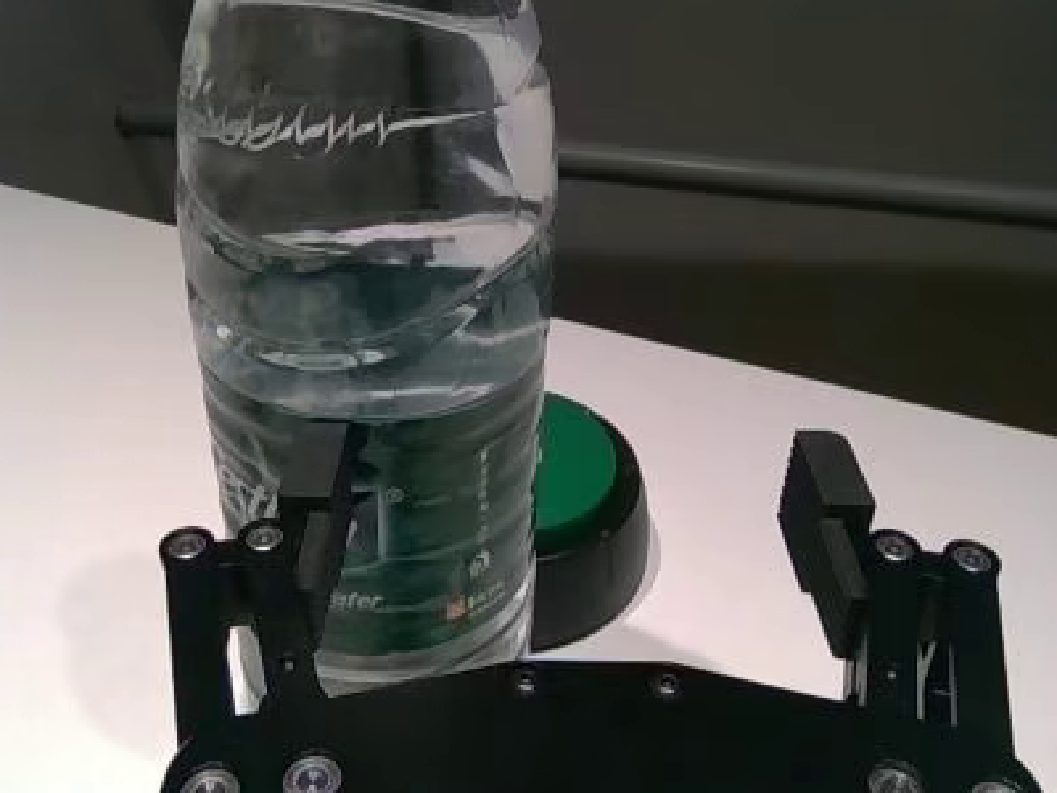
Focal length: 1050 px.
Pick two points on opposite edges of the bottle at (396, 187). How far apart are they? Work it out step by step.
Physical size: about 5.3 cm
Edges: (178, 187), (553, 187)
Size in the image = 553 - 178 = 375 px
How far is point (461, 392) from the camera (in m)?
0.155
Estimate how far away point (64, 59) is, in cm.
61.3
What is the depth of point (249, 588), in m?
0.140
